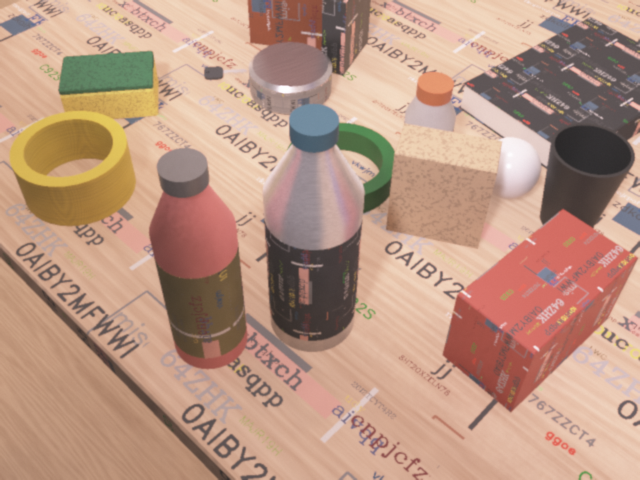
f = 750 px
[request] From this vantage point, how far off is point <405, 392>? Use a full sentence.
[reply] Relative to the camera, point <405, 392> sits at a depth of 54.8 centimeters.
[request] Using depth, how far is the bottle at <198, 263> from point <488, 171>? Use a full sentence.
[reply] The actual distance between the bottle at <198, 263> and point <488, 171> is close to 24.2 centimeters.
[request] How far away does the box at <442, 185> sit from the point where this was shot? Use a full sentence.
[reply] The distance from the camera to the box at <442, 185> is 59.9 centimeters.
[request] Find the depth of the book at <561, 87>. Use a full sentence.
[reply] The book at <561, 87> lies at roughly 74.6 centimeters from the camera.
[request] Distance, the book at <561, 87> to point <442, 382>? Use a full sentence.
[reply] The vector from the book at <561, 87> to point <442, 382> has a length of 35.4 centimeters.
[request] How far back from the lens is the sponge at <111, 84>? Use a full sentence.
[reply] In this image, the depth of the sponge at <111, 84> is roughly 72.4 centimeters.
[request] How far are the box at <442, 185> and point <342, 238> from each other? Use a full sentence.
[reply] The direct distance between the box at <442, 185> and point <342, 238> works out to 14.9 centimeters.
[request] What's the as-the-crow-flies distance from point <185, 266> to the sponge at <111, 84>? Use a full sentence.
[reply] A straight line from point <185, 266> to the sponge at <111, 84> would be 32.5 centimeters long.
